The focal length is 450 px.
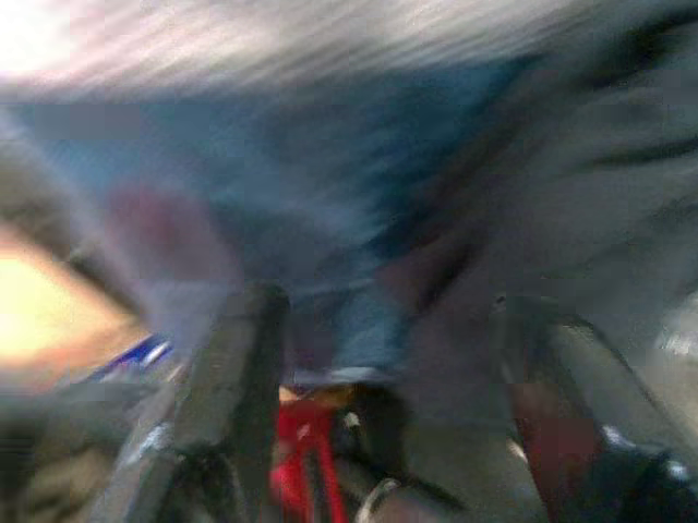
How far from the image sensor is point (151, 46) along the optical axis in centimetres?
15.8

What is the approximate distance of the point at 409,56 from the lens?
183 millimetres

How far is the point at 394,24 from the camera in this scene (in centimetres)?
16.7

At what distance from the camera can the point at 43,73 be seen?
165 mm

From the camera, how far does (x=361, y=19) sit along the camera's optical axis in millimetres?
161

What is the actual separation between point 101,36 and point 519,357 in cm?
16.7

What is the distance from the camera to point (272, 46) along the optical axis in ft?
0.541

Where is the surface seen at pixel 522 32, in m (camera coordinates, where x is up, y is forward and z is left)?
(0.094, 0.180, -0.069)

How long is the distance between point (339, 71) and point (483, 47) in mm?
62

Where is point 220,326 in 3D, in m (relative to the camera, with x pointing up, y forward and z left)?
(-0.011, 0.073, 0.022)

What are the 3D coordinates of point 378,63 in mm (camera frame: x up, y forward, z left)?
(82, 184, -11)

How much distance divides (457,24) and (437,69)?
0.023m

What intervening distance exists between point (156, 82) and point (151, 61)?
0.011 meters

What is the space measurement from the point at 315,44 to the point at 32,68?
104 mm

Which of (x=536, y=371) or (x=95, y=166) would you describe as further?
(x=95, y=166)

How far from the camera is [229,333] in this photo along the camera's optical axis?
7.2cm

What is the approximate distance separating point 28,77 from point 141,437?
0.561 ft

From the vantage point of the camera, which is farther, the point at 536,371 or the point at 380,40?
the point at 380,40

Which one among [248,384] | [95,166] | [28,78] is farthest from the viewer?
[95,166]

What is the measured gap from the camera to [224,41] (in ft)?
0.525

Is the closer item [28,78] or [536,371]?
[536,371]

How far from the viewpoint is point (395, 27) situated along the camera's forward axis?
0.551ft

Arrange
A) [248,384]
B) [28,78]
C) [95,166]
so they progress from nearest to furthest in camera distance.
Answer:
[248,384] → [28,78] → [95,166]
